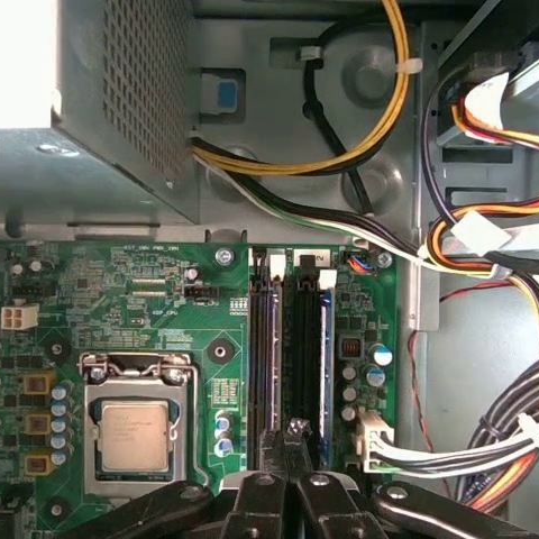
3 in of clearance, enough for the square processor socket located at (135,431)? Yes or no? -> Yes
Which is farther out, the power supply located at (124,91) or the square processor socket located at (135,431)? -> The square processor socket
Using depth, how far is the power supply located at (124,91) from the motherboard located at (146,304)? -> 4.9 in
